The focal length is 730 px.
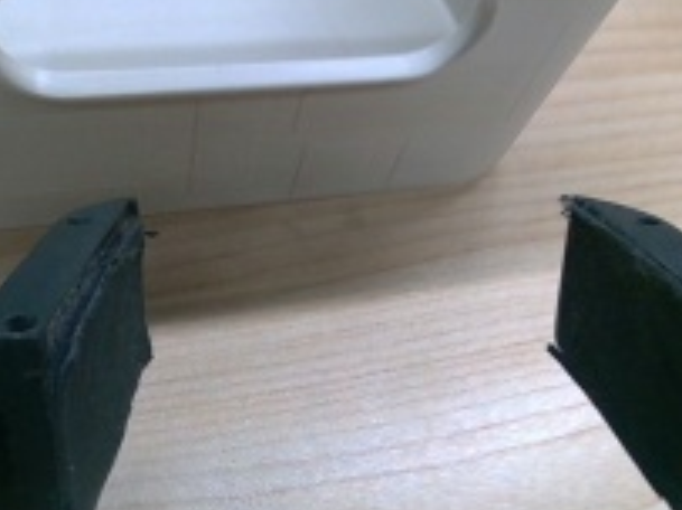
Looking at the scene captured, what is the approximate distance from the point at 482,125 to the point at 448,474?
0.257 feet

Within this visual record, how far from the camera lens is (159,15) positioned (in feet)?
0.696

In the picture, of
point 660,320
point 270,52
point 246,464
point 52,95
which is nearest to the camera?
point 660,320

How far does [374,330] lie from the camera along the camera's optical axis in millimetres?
171

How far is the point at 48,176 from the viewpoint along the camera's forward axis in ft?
0.481

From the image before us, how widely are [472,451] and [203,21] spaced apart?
0.468 ft

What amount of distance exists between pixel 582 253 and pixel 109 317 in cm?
6.0

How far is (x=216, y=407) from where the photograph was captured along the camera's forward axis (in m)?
0.153

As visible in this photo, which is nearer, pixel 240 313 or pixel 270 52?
pixel 240 313

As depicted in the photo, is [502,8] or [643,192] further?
[643,192]

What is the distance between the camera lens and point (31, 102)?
0.125 metres

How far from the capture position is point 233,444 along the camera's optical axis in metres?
0.150

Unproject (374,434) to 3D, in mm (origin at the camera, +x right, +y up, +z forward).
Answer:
(7, -38, 158)

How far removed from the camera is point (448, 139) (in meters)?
0.173

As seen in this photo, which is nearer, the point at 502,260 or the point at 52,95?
the point at 52,95

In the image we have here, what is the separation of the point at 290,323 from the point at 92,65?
0.095m

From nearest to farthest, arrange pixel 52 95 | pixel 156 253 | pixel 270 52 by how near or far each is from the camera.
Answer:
1. pixel 52 95
2. pixel 156 253
3. pixel 270 52

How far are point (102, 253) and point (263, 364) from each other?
0.080 metres

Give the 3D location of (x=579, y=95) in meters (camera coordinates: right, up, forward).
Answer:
(0.074, 0.050, 0.232)

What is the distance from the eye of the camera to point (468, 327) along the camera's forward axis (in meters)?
0.177

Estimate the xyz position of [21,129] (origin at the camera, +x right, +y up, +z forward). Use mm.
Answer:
(-60, 23, 130)

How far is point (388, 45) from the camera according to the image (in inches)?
8.85
